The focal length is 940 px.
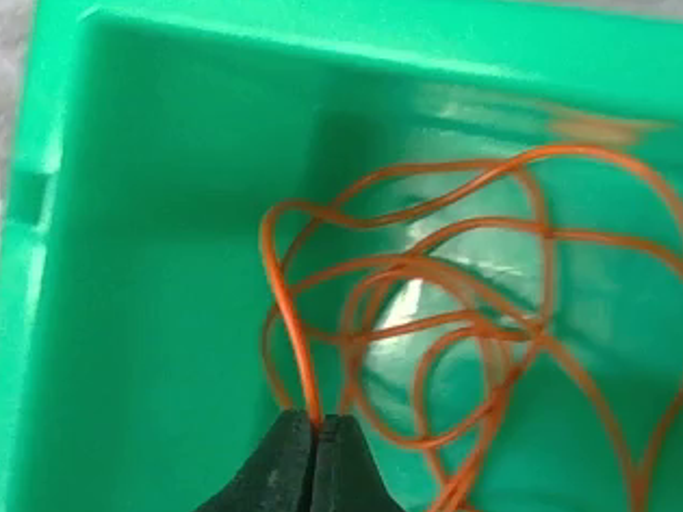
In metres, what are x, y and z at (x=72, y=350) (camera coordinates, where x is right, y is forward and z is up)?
(-0.039, 0.136, -0.014)

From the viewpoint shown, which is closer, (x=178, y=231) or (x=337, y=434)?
(x=337, y=434)

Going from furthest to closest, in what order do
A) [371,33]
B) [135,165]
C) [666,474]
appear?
[666,474], [135,165], [371,33]

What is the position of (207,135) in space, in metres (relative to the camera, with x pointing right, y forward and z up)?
(-0.021, 0.151, 0.019)

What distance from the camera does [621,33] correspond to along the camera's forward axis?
0.327ft

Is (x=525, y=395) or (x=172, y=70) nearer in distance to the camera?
(x=172, y=70)

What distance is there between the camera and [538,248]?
0.586ft

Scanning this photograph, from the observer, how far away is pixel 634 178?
0.565ft

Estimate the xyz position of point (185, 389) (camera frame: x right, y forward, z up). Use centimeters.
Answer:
(-2.7, 16.4, -2.3)

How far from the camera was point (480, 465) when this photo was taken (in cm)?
18.3

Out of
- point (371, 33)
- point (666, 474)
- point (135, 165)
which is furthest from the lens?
point (666, 474)

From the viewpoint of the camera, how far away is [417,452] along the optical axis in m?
0.188

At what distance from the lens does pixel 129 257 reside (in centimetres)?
14.2

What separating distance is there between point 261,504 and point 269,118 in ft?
0.268

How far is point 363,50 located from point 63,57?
0.138ft

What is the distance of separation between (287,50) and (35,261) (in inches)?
1.81

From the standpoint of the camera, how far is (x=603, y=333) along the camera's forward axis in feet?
0.572

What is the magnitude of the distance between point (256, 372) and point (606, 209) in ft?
0.240

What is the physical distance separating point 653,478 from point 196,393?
0.085 m

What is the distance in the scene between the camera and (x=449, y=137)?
0.183 m

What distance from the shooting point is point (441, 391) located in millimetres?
186

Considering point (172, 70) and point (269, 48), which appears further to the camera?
point (172, 70)

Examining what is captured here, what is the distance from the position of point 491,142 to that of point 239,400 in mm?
69
